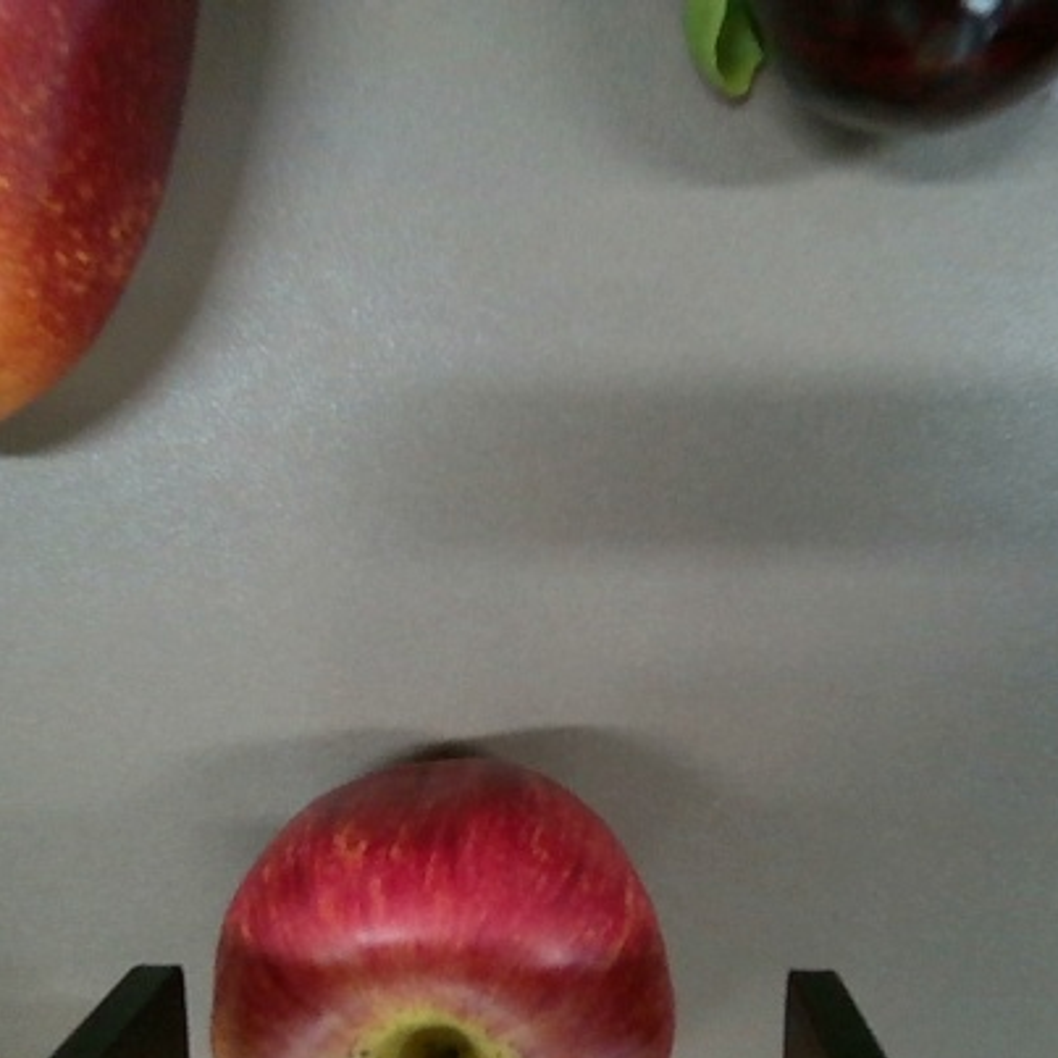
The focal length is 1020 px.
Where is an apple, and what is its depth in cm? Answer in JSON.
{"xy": [444, 998], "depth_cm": 14.2}
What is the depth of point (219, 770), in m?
0.202
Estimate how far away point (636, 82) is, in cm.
17.6
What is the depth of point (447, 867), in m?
0.148
